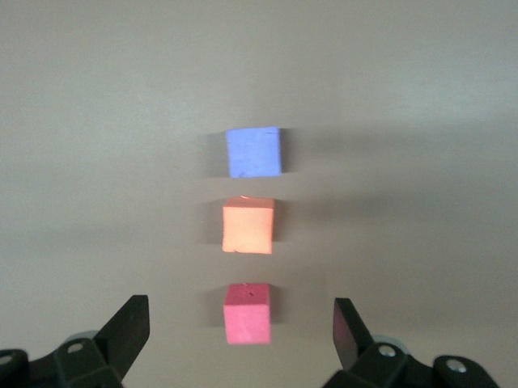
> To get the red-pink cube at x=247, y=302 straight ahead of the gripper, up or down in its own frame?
down
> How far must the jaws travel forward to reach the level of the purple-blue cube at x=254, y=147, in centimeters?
22.1 cm
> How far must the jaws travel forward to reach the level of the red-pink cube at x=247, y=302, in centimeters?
25.4 cm
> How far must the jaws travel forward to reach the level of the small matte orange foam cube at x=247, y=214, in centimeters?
23.7 cm
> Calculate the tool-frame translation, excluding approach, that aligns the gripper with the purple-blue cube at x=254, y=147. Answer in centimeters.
0.2 cm to the right, then 10.3 cm up
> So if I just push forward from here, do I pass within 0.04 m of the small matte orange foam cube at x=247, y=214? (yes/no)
yes
